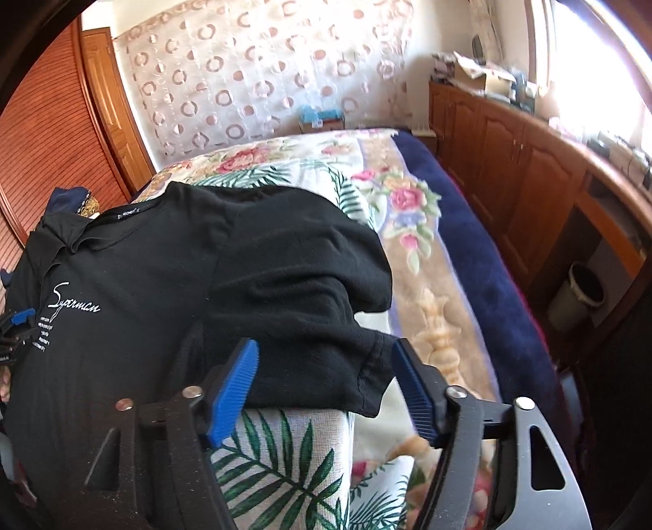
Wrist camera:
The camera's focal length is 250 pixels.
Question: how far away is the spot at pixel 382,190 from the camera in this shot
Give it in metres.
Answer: 0.691

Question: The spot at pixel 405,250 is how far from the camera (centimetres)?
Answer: 51.2

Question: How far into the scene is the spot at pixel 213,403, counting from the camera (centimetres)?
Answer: 6.8

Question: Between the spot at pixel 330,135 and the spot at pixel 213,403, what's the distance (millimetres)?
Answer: 1279

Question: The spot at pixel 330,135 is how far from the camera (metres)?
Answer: 1.112

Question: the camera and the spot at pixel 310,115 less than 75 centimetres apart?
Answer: no

